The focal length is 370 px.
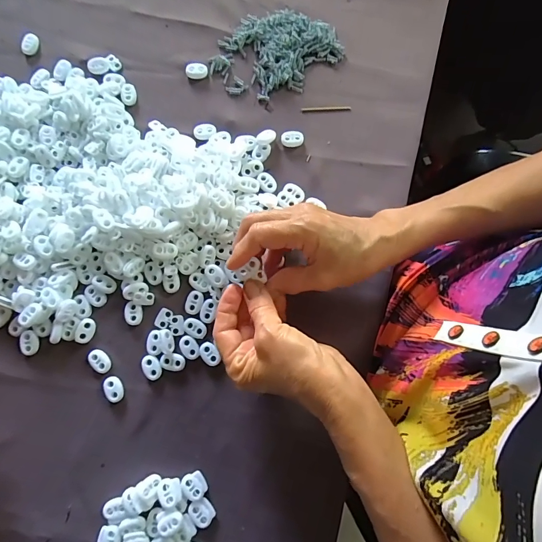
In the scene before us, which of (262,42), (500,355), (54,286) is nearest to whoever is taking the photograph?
(500,355)

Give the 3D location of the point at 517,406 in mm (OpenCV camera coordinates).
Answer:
(133, 73, 198)

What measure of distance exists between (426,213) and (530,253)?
77 mm

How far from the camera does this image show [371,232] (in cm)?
28.2

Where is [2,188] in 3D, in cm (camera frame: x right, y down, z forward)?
(-25.5, -7.9, 35.0)

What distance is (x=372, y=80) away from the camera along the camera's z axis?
386 millimetres

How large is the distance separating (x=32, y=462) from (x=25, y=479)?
0.049 ft

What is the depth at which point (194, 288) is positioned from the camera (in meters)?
0.345

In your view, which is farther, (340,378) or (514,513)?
(340,378)

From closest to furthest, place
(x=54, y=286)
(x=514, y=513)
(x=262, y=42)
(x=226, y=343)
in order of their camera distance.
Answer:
(x=514, y=513) → (x=226, y=343) → (x=54, y=286) → (x=262, y=42)

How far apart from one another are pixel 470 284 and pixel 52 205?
36.9 cm

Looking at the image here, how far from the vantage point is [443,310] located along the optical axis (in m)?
0.281

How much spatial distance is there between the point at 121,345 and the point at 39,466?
126 millimetres

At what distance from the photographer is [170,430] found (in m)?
0.327

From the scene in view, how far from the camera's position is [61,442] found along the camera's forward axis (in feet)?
1.088

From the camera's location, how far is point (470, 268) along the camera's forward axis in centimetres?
30.3

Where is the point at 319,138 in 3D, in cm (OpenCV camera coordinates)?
(4.9, -13.5, 37.4)

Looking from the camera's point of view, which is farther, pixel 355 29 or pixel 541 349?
pixel 355 29

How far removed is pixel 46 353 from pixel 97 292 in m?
0.071

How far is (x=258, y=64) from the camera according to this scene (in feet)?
1.259

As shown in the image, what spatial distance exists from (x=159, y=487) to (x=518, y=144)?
1049 millimetres

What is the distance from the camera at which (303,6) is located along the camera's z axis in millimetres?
402
